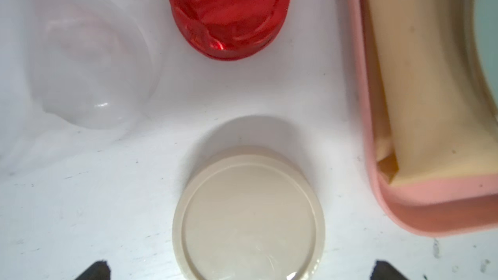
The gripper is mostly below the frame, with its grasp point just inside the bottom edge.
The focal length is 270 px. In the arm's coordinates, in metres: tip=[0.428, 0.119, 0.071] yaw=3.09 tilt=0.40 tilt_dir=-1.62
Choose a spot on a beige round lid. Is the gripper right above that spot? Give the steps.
Beige round lid: pixel (249, 216)
Where the gripper would land: (239, 219)
Offset right in the picture ≈ 0.005 m
Offset up in the picture ≈ 0.001 m
Picture right, in the arm's axes = (cos(yaw), sin(yaw)) = (cos(3.09), sin(3.09)) = (-0.999, 0.052)
Picture up, in the arm's axes = (-sin(yaw), cos(yaw)) = (-0.052, -0.999)
Move = offset right × picture right + offset up × picture up = 0.005 × (-0.999, 0.052) + 0.001 × (-0.052, -0.999) = (-0.005, -0.001) m
New position = tip + move = (0.428, 0.119) + (-0.005, -0.001) = (0.423, 0.118) m
Distance to move = √((-0.005)² + (-0.001)²) = 0.005 m
Lined up (within 0.02 m)? 0.005 < 0.02, so yes
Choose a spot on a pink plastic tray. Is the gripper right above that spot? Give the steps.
Pink plastic tray: pixel (464, 204)
Where the gripper would land: (239, 219)
Offset right in the picture ≈ 0.128 m
Offset up in the picture ≈ 0.006 m
Picture right, in the arm's axes = (cos(yaw), sin(yaw)) = (cos(3.09), sin(3.09)) = (-0.999, 0.052)
Picture up, in the arm's axes = (-sin(yaw), cos(yaw)) = (-0.052, -0.999)
Move = offset right × picture right + offset up × picture up = 0.128 × (-0.999, 0.052) + 0.006 × (-0.052, -0.999) = (-0.128, 0.001) m
New position = tip + move = (0.428, 0.119) + (-0.128, 0.001) = (0.300, 0.120) m
Distance to move = √((-0.128)² + 0.001²) = 0.128 m
Lined up (within 0.02 m)? 0.128 ≥ 0.02, so no
